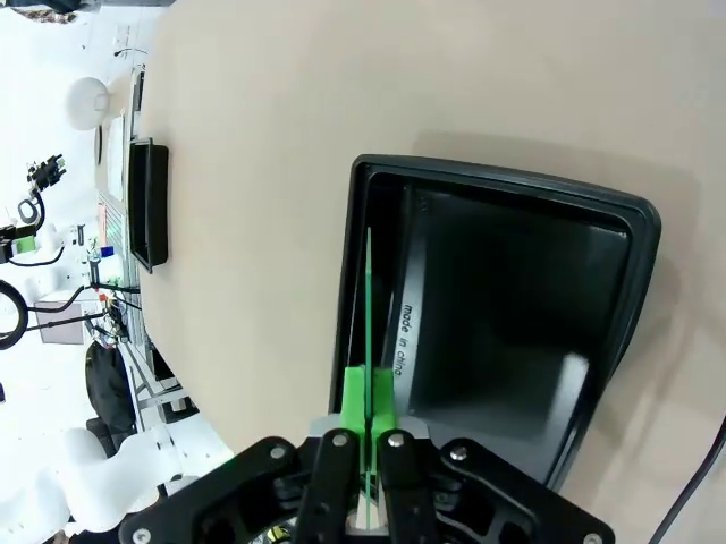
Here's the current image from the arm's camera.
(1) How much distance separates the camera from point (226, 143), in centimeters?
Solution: 35.8 centimeters
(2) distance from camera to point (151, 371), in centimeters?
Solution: 204.0 centimeters
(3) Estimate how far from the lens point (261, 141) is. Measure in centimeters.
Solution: 31.1 centimeters
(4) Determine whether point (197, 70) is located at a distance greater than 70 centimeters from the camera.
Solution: no
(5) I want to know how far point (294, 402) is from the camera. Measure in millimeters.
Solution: 329 millimeters
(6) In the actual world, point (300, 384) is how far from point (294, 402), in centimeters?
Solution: 2.4 centimeters
